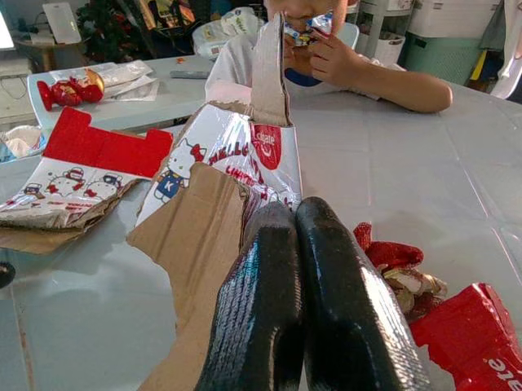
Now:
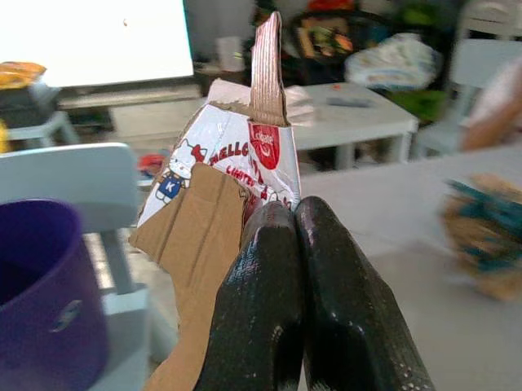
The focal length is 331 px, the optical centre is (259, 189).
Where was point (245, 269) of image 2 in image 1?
on the gripper
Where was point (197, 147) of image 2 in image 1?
moved
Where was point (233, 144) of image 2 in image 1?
moved
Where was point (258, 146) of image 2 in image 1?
moved
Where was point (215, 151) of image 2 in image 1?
moved
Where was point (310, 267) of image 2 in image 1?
on the gripper
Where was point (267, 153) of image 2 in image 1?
moved
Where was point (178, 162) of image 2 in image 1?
moved
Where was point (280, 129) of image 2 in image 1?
moved
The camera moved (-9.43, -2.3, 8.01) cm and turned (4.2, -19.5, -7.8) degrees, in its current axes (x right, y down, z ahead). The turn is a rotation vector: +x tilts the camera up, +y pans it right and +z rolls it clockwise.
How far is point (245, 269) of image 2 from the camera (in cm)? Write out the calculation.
Same point in image 1: it moves with the camera, so can't triangulate
Depth by eye ≈ 6.4 cm
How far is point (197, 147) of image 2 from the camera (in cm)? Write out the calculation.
Same point in image 1: it moved, so can't triangulate
Depth by eye ≈ 16.9 cm
